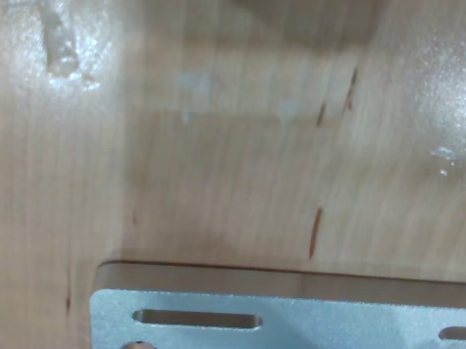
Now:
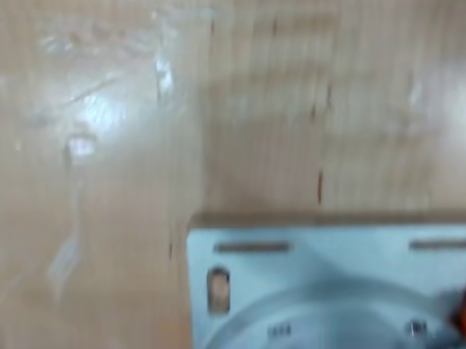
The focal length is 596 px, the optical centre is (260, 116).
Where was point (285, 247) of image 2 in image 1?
[249, 323]
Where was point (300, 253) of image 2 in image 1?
[272, 332]
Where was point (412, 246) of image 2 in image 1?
[446, 334]
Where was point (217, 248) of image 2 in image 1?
[139, 316]
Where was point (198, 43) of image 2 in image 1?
out of view
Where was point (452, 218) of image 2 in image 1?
out of view
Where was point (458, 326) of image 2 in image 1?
out of view
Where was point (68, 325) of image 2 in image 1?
out of view
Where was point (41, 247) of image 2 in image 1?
out of view
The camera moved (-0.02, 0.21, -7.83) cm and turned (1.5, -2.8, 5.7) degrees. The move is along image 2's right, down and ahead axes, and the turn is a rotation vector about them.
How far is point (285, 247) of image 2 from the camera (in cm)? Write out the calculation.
In image 1: (249, 323)
Lens distortion: small
Corrected for the turn = (249, 323) rotated by (-1.5, 2.8, -5.7) degrees = (300, 339)
Shift in y = 339 - 247 = 92 px
Pixels from centre = 339 - 116 = 223 px
Depth = (focal length * move down - pixels from centre * move ahead) / shift = (596 * 0.21 - 223 * (-7.83)) / 92 = (125.16 - (-1746.09)) / 92 = 1871.25 / 92 = 20.3 cm
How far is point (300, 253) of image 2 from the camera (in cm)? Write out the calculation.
In image 1: (272, 332)
Lens distortion: small
Corrected for the turn = (272, 332) rotated by (-1.5, 2.8, -5.7) degrees = (324, 347)
Shift in y = 347 - 253 = 94 px
Pixels from centre = 347 - 116 = 231 px
Depth = (focal length * move down - pixels from centre * move ahead) / shift = (596 * 0.21 - 231 * (-7.83)) / 94 = (125.16 - (-1808.73)) / 94 = 1933.89 / 94 = 20.6 cm
